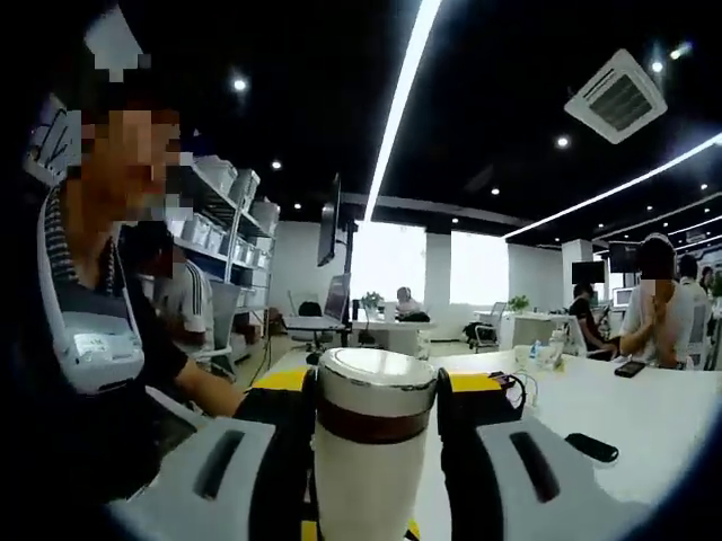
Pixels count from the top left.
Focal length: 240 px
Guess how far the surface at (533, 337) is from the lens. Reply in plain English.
Roughly 2.8 m from the viewpoint.
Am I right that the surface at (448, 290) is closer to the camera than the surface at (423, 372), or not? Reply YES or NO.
NO
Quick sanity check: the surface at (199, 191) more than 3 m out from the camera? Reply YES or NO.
NO
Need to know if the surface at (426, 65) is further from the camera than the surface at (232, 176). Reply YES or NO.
NO
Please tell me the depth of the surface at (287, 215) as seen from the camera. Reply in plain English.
The camera is 4.9 m from the surface at (287, 215).
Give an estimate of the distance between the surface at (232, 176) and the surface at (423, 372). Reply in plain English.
My estimate is 2.4 m.
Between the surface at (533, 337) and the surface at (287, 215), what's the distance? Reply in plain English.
Around 5.1 m, point to point.
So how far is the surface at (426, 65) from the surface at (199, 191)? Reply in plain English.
They're about 2.3 m apart.
